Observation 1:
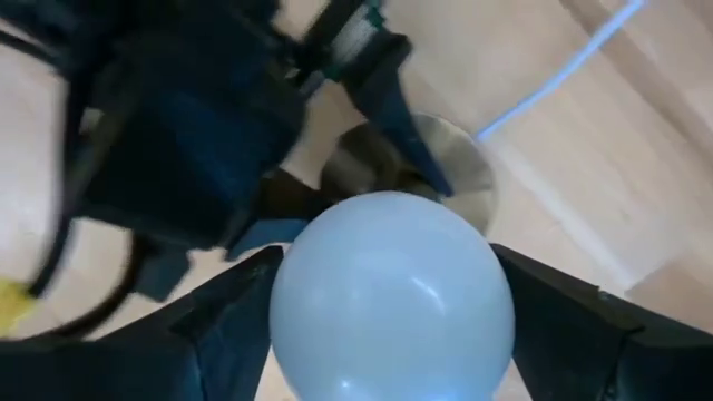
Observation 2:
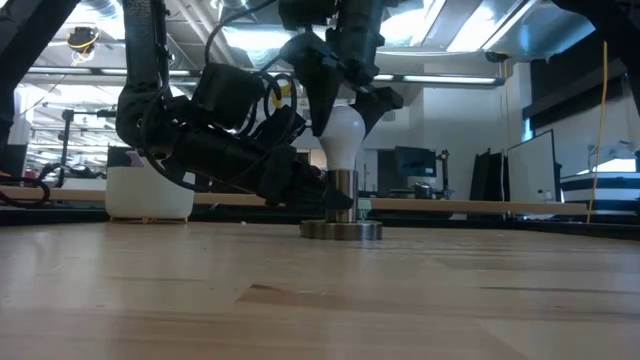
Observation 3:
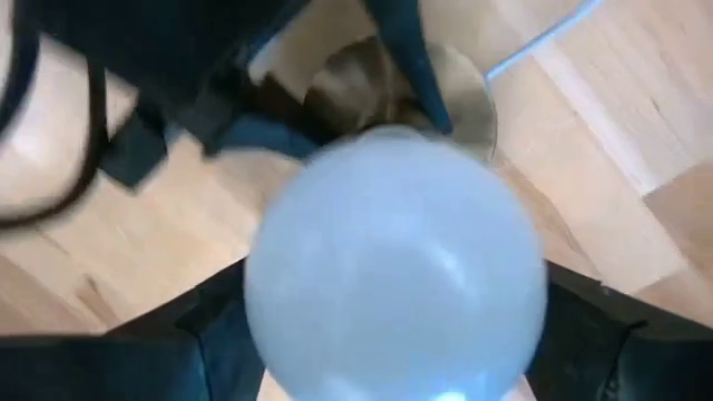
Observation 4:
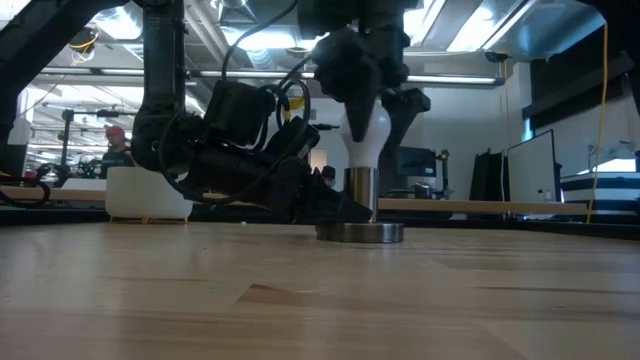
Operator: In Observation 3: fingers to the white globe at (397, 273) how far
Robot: 4.7 cm
